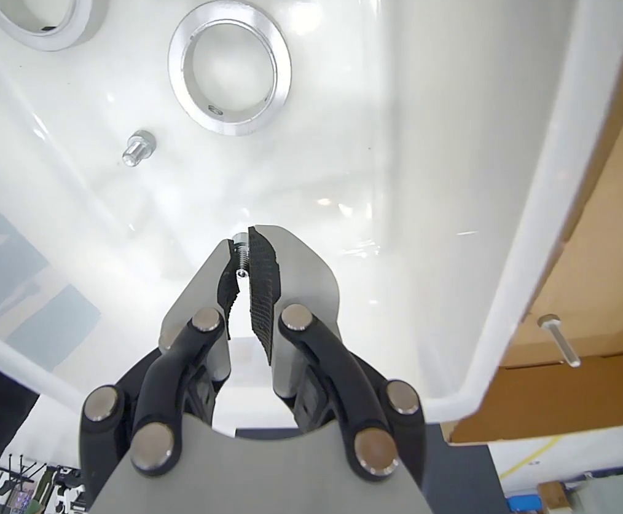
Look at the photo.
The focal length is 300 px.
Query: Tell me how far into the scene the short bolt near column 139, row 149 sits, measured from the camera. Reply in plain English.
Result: From the lens, the short bolt near column 139, row 149 is about 13 cm away.
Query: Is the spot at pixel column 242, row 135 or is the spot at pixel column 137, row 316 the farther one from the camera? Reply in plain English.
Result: From the camera's viewpoint, the farther of the spot at pixel column 242, row 135 and the spot at pixel column 137, row 316 is the spot at pixel column 137, row 316.
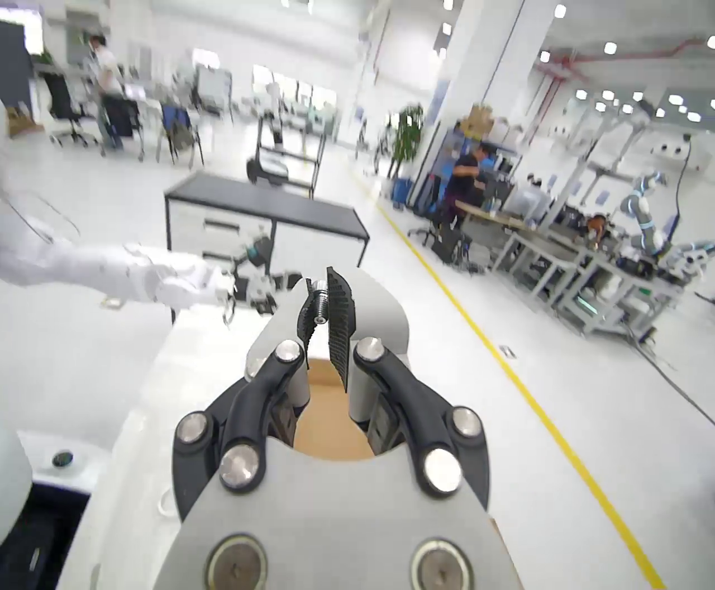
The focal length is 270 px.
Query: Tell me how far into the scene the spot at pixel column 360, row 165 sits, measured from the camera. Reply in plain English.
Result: From the lens, the spot at pixel column 360, row 165 is about 688 cm away.
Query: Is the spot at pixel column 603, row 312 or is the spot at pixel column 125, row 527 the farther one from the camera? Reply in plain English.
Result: From the camera's viewpoint, the farther of the spot at pixel column 603, row 312 and the spot at pixel column 125, row 527 is the spot at pixel column 603, row 312.
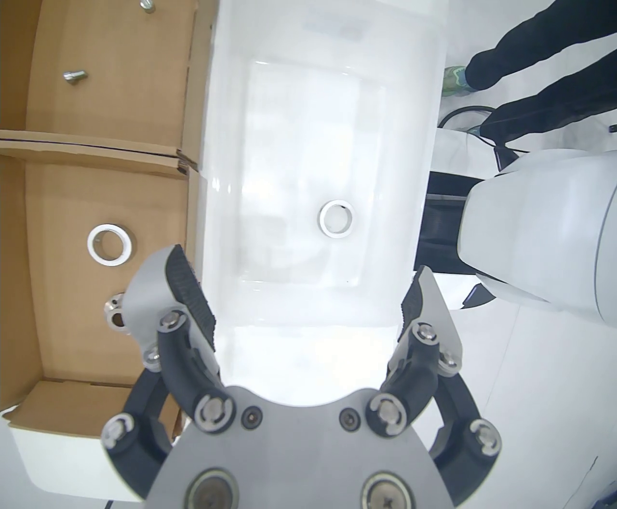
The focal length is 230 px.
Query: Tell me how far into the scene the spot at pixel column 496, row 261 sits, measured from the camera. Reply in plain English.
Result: From the lens, the spot at pixel column 496, row 261 is about 32 cm away.
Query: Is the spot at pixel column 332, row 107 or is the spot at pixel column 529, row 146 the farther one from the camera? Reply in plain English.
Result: From the camera's viewpoint, the farther of the spot at pixel column 332, row 107 and the spot at pixel column 529, row 146 is the spot at pixel column 529, row 146.
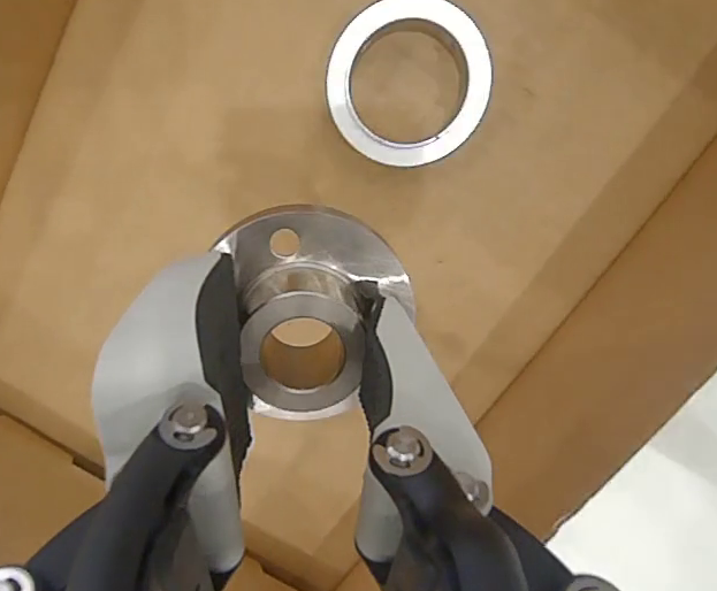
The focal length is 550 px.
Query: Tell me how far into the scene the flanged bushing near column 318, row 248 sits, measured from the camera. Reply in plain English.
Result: From the lens, the flanged bushing near column 318, row 248 is about 13 cm away.
